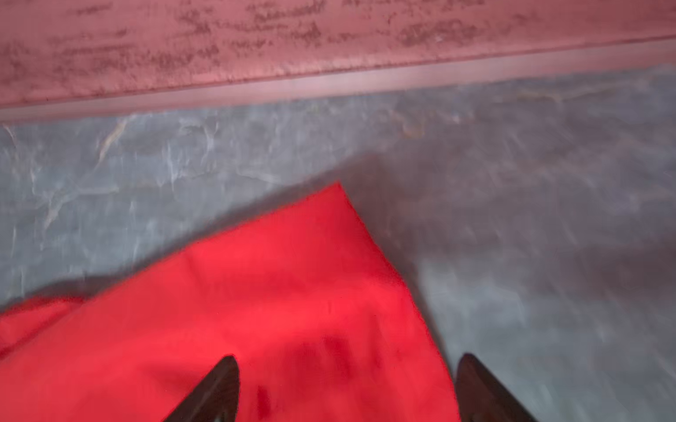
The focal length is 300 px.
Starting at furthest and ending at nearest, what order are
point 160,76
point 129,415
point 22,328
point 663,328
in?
1. point 160,76
2. point 22,328
3. point 129,415
4. point 663,328

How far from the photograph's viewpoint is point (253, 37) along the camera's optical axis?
20.8 centimetres

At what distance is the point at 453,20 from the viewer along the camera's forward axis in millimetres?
179

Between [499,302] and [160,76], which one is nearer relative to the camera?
[499,302]

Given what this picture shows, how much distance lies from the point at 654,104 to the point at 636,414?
14.9 centimetres

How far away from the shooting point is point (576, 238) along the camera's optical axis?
0.504 ft

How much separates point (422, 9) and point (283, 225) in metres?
0.146

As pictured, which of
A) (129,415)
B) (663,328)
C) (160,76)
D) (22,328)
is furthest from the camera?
(160,76)

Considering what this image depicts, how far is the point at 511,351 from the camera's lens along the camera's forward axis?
14.9cm

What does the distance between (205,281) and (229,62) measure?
6.32 inches

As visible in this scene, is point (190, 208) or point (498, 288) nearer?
point (498, 288)

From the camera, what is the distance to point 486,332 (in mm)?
154

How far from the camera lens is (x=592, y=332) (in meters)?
0.143

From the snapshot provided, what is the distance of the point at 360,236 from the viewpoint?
0.565 ft

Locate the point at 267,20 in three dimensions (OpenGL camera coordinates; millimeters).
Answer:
(-45, 117, -193)

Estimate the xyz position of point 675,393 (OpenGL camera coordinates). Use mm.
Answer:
(151, -76, -130)

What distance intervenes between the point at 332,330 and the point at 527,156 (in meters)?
0.145

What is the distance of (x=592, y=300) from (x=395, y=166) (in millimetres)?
121

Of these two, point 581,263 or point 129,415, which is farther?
point 129,415

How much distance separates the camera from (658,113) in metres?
0.157

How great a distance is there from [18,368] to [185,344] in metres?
0.111

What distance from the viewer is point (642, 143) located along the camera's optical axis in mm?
156

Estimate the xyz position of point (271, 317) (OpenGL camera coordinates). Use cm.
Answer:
(-3.7, -5.6, -16.9)
